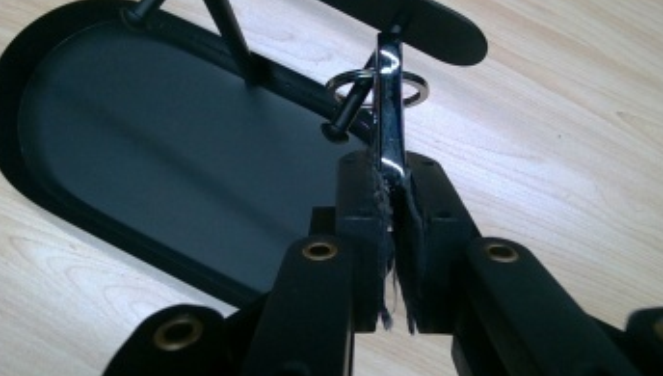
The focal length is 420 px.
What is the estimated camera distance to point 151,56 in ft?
1.031

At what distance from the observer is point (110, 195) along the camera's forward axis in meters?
0.304

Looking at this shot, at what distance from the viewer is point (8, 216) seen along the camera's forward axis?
0.996 feet

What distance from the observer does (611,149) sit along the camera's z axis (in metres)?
0.306

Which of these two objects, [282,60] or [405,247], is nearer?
[405,247]

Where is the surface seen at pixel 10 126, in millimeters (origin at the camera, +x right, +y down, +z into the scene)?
(-230, -44, 307)

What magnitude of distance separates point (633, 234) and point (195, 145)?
1.073ft

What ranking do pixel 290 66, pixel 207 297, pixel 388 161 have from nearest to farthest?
1. pixel 388 161
2. pixel 207 297
3. pixel 290 66

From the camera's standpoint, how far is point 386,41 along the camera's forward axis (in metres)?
0.089

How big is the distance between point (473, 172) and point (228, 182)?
0.178 m

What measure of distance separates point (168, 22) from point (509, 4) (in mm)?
265

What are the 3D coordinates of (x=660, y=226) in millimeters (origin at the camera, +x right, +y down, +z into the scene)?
(244, 29, 299)

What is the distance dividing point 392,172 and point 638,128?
0.314 metres

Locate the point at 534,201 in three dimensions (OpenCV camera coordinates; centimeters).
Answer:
(15.0, 1.0, 30.2)

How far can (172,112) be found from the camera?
1.016 feet

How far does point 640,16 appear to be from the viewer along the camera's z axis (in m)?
0.317

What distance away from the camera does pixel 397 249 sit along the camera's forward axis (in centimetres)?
8.9

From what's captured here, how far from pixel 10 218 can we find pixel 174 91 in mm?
144

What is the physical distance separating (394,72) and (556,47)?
29.3 cm

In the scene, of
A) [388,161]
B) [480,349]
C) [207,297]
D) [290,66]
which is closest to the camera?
[480,349]

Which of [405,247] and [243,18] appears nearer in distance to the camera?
[405,247]

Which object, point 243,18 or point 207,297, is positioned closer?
point 207,297

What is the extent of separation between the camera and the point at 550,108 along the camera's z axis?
1.016ft
